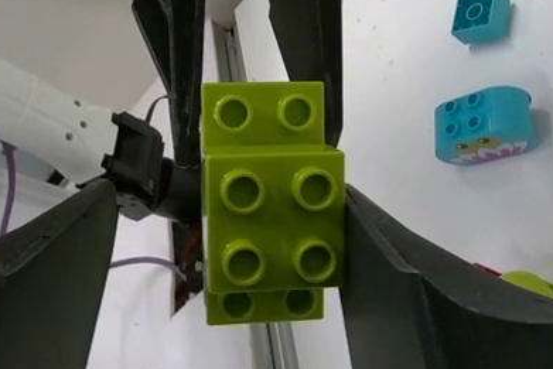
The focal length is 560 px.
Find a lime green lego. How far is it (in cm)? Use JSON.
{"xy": [301, 303], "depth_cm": 14.1}
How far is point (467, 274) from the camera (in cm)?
8.5
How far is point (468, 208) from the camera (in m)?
0.366
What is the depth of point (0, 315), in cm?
7.9
